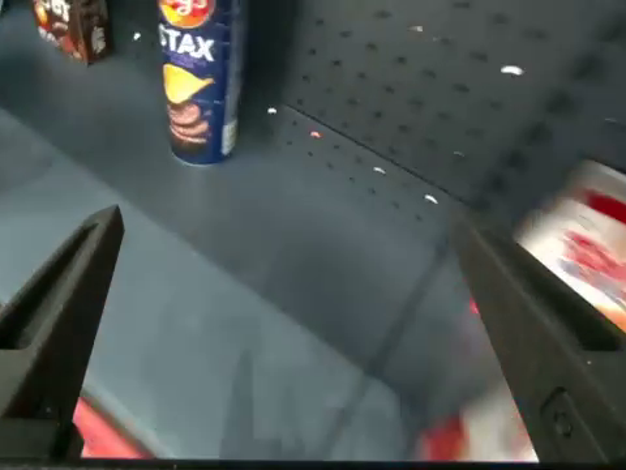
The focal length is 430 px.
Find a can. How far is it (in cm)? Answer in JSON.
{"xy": [201, 24], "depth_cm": 31.8}
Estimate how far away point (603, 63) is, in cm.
26.4
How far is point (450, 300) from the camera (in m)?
0.392
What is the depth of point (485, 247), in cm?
10.8
